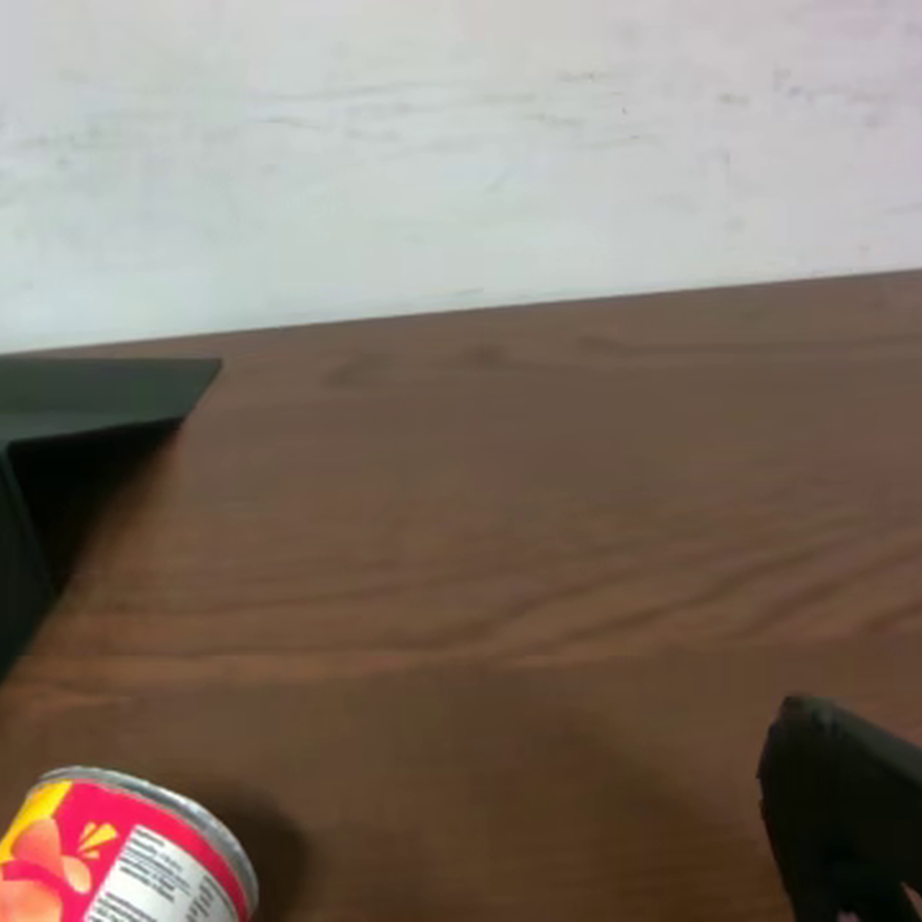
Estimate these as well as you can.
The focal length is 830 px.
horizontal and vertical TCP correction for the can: 5.5 centimetres left, 9.0 centimetres down.
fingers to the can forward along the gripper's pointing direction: 6.3 centimetres.
